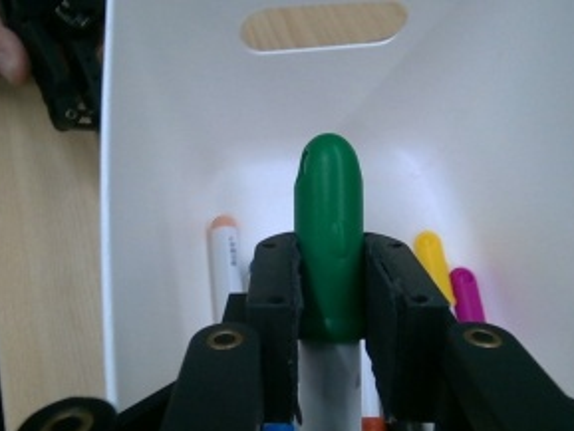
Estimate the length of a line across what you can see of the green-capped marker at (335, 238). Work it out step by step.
Physical size ≈ 1.5 cm
Endpoints: (298, 238), (362, 238)
Size in the image = 362 - 298 = 64 px
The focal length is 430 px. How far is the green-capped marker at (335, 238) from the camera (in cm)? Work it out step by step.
Depth = focal length × physical size / size in the image = 430 × 1.5 / 64 = 10.1 cm
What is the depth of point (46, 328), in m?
0.24
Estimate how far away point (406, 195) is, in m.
0.28
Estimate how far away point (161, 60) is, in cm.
19.1
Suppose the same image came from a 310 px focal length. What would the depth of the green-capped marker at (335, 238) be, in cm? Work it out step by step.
Depth = focal length × physical size / size in the image = 310 × 1.5 / 64 = 7.3 cm
